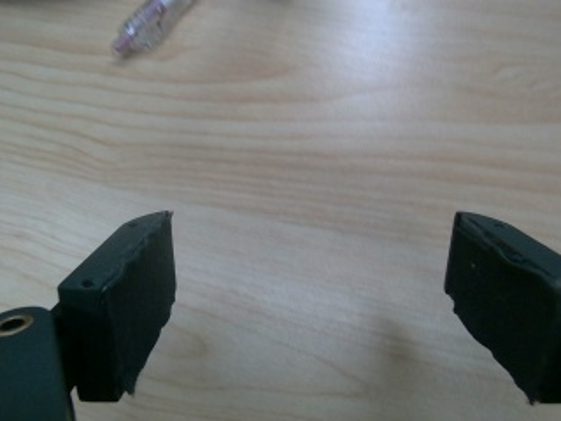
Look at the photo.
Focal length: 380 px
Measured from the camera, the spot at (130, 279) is 71 mm away.
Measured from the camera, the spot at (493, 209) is 142 mm away.
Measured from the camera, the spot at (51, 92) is 166 mm away.
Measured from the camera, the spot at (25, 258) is 126 mm away.
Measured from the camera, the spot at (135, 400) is 106 mm away.
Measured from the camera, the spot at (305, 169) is 149 mm away.
